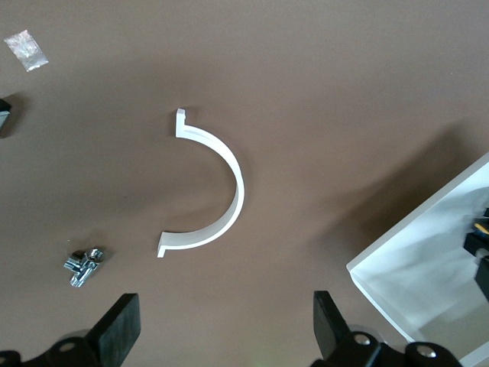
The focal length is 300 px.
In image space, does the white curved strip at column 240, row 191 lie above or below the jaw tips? above
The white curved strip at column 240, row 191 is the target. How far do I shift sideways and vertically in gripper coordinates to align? 0.2 cm to the right, 3.9 cm up
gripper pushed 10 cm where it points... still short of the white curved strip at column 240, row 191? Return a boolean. true
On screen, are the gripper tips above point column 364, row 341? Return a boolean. true
